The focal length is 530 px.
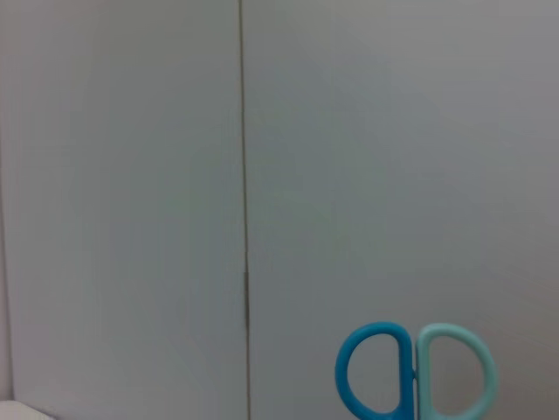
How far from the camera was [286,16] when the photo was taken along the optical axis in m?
0.402

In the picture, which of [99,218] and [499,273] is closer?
[499,273]

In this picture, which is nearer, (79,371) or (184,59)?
(184,59)

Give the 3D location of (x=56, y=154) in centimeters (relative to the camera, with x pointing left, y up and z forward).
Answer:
(25.7, 6.4, 60.1)

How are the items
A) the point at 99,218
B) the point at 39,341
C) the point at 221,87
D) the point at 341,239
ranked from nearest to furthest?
1. the point at 341,239
2. the point at 221,87
3. the point at 99,218
4. the point at 39,341

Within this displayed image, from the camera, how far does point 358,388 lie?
0.388m

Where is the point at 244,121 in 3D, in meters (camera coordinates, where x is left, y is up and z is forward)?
(0.033, 0.074, 0.434)

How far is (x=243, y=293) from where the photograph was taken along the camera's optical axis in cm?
45.1

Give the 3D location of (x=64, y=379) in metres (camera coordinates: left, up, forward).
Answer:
(0.257, -0.196, 0.623)

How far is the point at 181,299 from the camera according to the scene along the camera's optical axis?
49.7 cm

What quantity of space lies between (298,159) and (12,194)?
0.436 m

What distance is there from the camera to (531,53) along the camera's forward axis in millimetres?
306

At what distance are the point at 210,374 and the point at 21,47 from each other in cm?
44.3

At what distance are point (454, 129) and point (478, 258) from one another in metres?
0.082

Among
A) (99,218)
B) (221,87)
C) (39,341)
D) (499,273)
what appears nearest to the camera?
(499,273)

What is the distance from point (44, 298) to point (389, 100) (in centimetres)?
48.6

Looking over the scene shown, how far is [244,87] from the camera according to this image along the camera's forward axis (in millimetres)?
431

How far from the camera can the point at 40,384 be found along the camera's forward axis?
656 millimetres

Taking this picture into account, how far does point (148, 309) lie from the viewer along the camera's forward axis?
1.726 ft

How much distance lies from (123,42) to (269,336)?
1.025 ft

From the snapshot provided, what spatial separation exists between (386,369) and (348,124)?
0.175 meters

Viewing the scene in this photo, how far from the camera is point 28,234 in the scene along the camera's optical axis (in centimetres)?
65.0
